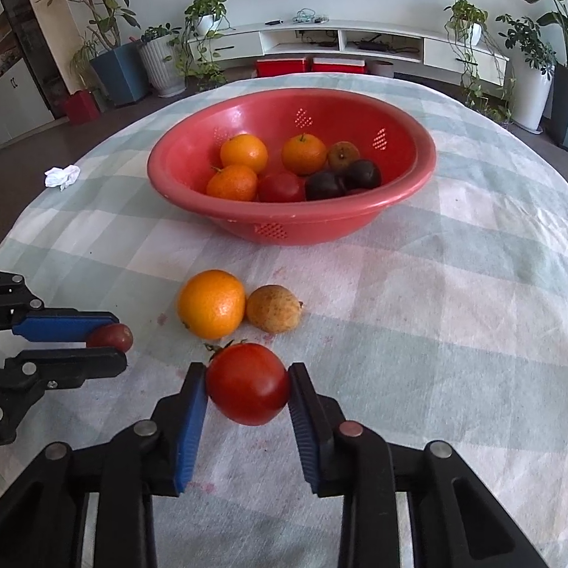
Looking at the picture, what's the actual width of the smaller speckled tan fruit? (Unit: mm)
About 29 millimetres across.

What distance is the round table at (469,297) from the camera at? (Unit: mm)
Its depth is about 150 millimetres.

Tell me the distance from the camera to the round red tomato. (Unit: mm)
Its depth is about 104 millimetres.

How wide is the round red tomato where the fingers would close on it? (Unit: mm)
Something like 31 millimetres.

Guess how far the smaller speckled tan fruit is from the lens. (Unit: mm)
It's 150 millimetres away.

